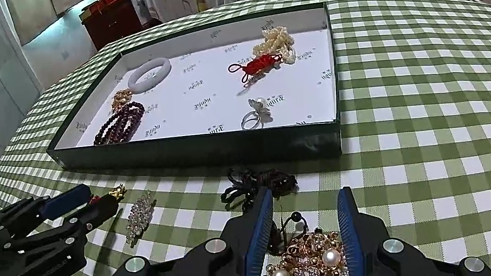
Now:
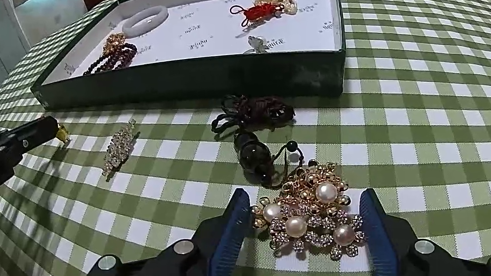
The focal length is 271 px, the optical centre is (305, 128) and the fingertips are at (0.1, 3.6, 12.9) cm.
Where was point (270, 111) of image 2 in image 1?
[274, 182]
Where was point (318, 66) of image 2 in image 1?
[315, 136]
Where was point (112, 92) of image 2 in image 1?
[127, 160]
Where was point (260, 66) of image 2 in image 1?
[261, 140]
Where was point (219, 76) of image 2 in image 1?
[224, 147]
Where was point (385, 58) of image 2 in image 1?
[384, 108]
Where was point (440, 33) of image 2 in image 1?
[439, 67]
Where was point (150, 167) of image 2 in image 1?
[169, 236]
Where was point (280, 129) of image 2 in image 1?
[284, 197]
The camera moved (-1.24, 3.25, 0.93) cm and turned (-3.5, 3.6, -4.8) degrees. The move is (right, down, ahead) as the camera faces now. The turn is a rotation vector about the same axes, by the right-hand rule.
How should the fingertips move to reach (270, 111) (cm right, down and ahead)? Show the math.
In image 1: (274, 182)
Lens distortion: small
Without the rotation = (274, 182) rotated by (3.5, -3.6, 4.8) degrees = (253, 162)
Shift in y = 162 - 111 = 51 px
Pixels from centre = 162 - 128 = 34 px
Depth = (focal length × move down - pixels from centre × move ahead) / shift = (271 × 3.25 - 34 × 0.93) / 51 = (880.75 - 31.62) / 51 = 849.13 / 51 = 16.6 cm
Right of the camera = (x - centre x) × depth / focal length = (270 - 305) × 16.6 / 271 = -2.1 cm
Down from the camera = (y - centre y) × depth / focal length = (111 - 128) × 16.6 / 271 = -1.0 cm
Offset = (right, down, depth) - fingertips = (-2.1, -1.0, 16.6) - (0.1, 3.6, 12.9) = (-2.2, -4.6, 3.7) cm
Between the fingers? no
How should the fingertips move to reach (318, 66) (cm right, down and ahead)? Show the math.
In image 1: (315, 136)
Lens distortion: small
Without the rotation = (315, 136) rotated by (3.5, -3.6, 4.8) degrees = (298, 120)
Shift in y = 120 - 66 = 54 px
Pixels from centre = 120 - 128 = -8 px
Depth = (focal length × move down - pixels from centre × move ahead) / shift = (271 × 3.25 - (-8) × 0.93) / 54 = (880.75 - (-7.44)) / 54 = 888.19 / 54 = 16.4 cm
Right of the camera = (x - centre x) × depth / focal length = (318 - 305) × 16.4 / 271 = 0.8 cm
Down from the camera = (y - centre y) × depth / focal length = (66 - 128) × 16.4 / 271 = -3.8 cm
Offset = (right, down, depth) - fingertips = (0.8, -3.8, 16.4) - (0.1, 3.6, 12.9) = (0.7, -7.4, 3.5) cm
Between the fingers? no
